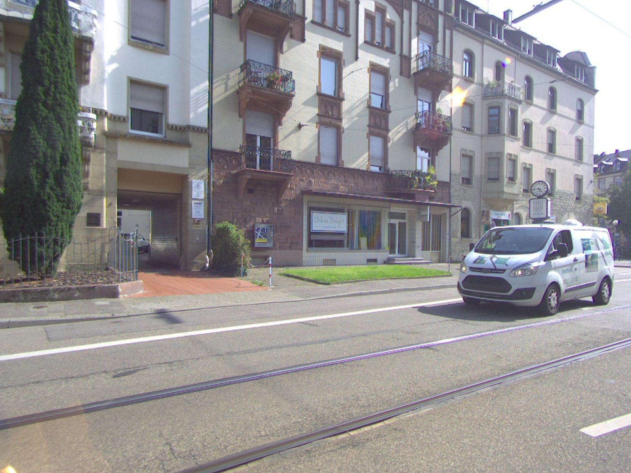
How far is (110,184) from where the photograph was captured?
47.3 ft

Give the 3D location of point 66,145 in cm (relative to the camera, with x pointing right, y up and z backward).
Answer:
(-604, 211, -926)

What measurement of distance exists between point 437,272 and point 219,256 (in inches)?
364

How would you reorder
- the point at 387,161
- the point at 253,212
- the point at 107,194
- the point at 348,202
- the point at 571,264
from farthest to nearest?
the point at 387,161, the point at 348,202, the point at 253,212, the point at 107,194, the point at 571,264

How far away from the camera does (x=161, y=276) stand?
1322cm

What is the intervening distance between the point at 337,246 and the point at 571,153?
2616 cm

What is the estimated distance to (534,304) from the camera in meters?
9.77

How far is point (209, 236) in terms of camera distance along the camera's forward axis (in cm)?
1635

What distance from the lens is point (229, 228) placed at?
593 inches

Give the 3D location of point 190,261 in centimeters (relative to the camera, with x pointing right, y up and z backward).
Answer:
(-523, -99, -1617)

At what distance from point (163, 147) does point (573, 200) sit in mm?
36432

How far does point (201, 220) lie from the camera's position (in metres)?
16.5

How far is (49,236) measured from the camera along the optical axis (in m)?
8.86

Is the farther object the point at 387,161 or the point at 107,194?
the point at 387,161

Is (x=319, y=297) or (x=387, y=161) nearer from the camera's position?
(x=319, y=297)

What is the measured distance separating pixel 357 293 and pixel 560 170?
105 feet

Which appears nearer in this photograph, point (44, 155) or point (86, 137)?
point (44, 155)

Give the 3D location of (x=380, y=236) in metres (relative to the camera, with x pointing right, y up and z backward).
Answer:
(3.77, -0.03, -23.33)

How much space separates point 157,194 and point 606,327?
17.0 metres

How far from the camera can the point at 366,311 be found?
8.33m

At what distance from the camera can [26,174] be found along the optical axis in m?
8.65

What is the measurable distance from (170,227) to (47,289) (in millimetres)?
11358

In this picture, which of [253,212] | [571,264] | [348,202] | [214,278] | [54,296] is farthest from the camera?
[348,202]
